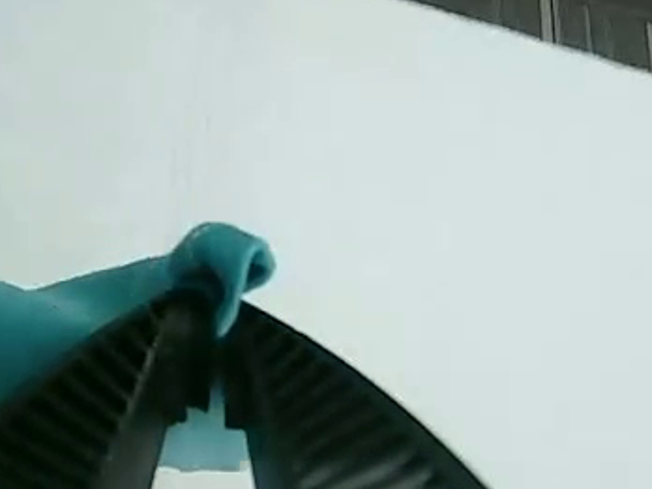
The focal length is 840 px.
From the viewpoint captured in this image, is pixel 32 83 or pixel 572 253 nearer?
pixel 32 83

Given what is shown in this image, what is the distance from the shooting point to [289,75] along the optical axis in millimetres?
405

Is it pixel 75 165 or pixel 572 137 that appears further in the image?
pixel 572 137

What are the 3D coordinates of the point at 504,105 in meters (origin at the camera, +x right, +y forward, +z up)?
(0.094, 0.449, 0.073)

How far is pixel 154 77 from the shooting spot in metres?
0.38

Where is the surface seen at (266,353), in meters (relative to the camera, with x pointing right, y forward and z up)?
(-0.008, 0.117, -0.015)

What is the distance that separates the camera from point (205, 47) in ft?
1.29

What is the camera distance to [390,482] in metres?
0.09

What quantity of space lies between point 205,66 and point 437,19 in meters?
0.14

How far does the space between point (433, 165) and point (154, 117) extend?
0.460 feet

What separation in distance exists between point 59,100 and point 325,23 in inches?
5.56

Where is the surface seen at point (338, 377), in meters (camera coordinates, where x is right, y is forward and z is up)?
(0.002, 0.113, -0.017)

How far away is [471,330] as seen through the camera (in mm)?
403

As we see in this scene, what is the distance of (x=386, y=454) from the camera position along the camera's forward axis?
0.10m

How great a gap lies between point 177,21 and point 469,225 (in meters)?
0.17

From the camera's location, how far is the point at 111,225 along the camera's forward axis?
1.153ft

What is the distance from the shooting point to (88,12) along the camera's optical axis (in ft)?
1.23

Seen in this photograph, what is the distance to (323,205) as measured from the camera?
1.286 ft

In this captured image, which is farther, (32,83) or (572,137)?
(572,137)

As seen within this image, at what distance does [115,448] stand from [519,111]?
38.8 centimetres
